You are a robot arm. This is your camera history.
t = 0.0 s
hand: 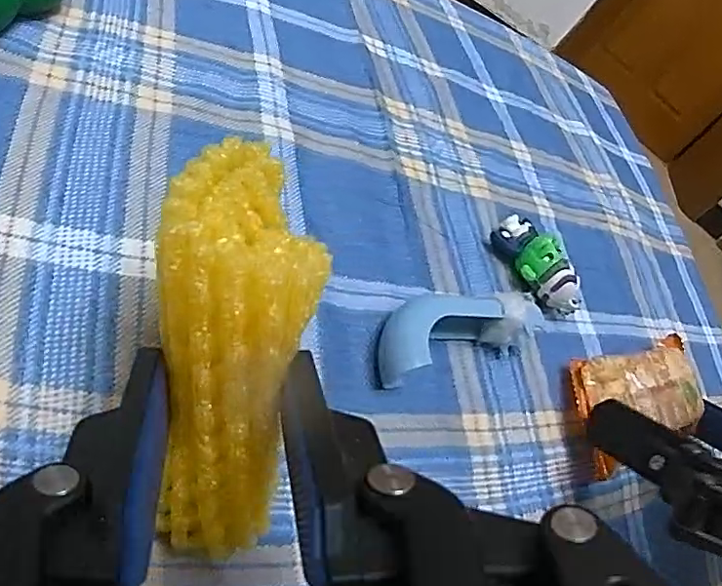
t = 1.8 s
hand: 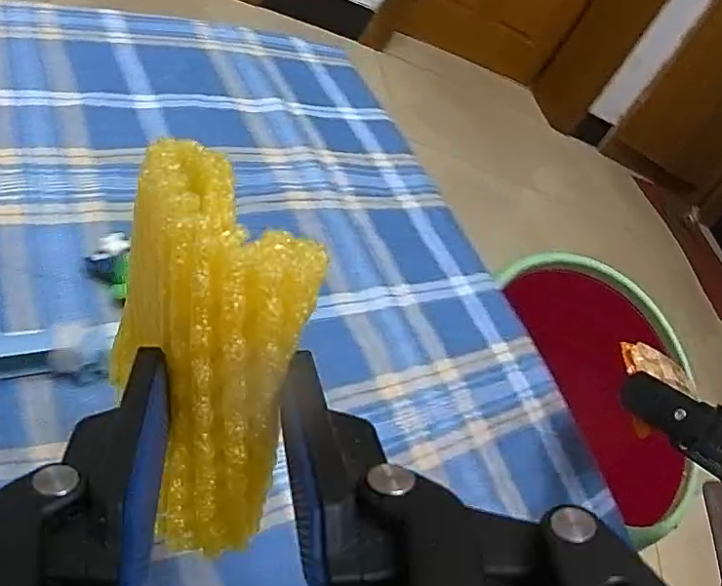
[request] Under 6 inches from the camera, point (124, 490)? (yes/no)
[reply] Yes
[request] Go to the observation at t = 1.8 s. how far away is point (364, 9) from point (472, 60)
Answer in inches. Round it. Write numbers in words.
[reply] Twenty-six inches
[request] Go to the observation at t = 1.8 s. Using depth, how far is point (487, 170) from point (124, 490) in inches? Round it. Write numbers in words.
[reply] Sixty-eight inches
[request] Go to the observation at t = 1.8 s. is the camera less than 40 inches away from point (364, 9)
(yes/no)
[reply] No
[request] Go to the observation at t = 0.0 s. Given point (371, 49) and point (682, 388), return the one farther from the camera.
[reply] Point (371, 49)
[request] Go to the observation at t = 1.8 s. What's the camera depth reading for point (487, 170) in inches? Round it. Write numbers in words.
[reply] Sixty-eight inches
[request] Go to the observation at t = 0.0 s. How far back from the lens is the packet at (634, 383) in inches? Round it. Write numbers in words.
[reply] Nine inches
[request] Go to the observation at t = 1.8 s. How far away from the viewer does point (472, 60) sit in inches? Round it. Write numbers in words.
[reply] Eighty-eight inches
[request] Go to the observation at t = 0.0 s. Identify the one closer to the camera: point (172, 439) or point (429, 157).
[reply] Point (172, 439)
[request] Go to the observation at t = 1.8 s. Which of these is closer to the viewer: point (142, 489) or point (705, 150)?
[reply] Point (142, 489)
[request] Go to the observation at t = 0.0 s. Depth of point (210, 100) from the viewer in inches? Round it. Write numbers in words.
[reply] Eight inches
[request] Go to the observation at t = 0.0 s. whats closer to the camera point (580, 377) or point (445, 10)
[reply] Point (580, 377)
